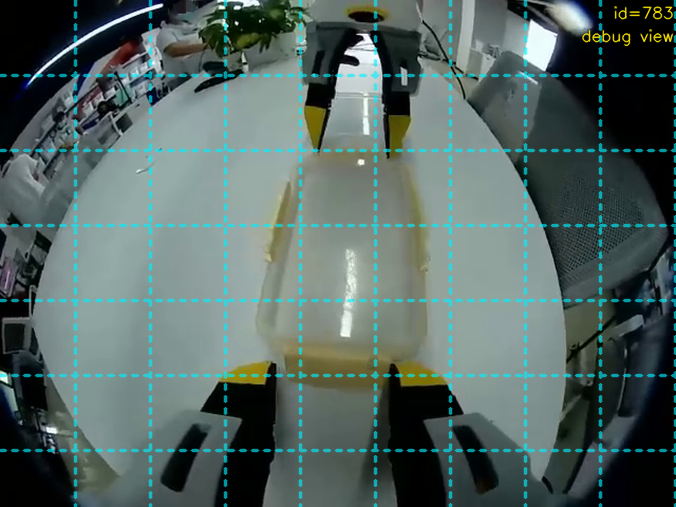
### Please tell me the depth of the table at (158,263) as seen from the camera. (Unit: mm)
172

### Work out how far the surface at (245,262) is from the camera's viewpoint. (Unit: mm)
166

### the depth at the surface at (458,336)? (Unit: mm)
132

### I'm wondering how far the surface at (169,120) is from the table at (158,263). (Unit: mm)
507

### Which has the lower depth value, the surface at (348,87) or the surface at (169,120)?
surface at (348,87)

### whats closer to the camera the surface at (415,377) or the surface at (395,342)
surface at (415,377)

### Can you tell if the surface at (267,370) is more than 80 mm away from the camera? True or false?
True

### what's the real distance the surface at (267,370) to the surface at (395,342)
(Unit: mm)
78

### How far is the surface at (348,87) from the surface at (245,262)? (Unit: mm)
373

